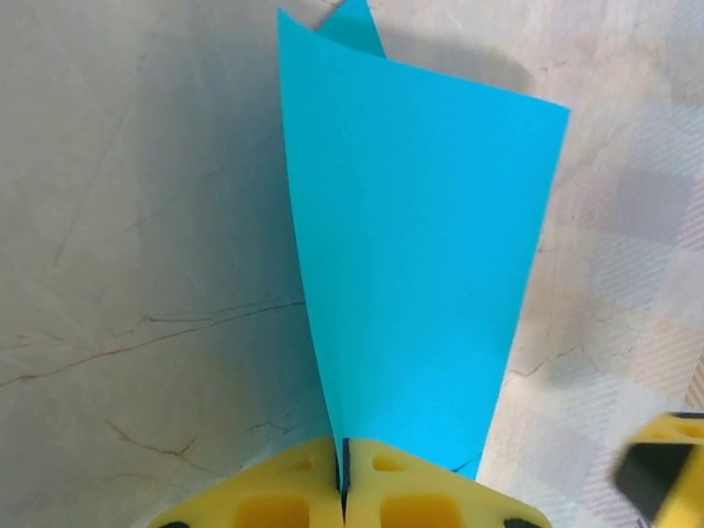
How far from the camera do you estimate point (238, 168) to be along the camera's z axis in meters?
0.079

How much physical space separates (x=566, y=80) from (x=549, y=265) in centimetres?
6.3

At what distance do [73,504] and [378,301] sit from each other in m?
0.066

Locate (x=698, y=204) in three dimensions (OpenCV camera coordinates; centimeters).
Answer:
(22.1, -3.8, 32.1)

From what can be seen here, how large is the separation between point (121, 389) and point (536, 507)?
244mm

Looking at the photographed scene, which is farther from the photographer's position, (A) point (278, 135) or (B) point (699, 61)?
(B) point (699, 61)

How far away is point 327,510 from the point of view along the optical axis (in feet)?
0.210

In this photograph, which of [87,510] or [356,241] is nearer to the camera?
[87,510]

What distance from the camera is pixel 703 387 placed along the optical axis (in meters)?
0.568

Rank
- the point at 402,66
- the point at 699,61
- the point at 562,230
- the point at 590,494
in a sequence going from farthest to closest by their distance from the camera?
the point at 590,494
the point at 699,61
the point at 562,230
the point at 402,66

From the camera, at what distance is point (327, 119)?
0.086 meters

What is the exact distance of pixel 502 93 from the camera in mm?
121

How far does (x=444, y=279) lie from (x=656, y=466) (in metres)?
0.095

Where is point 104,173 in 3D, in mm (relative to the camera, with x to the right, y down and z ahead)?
(-33, -12, 65)

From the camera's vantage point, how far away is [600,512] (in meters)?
0.378

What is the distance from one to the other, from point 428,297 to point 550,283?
0.083m

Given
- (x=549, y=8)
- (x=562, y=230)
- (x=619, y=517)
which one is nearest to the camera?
(x=549, y=8)

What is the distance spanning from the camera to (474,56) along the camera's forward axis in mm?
115

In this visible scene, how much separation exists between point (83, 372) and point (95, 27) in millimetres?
46

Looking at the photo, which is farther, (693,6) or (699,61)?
(699,61)

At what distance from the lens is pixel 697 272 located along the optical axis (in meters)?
0.381

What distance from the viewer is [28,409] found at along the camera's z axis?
66 millimetres

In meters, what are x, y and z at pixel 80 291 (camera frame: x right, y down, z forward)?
(-0.037, 0.004, 0.067)
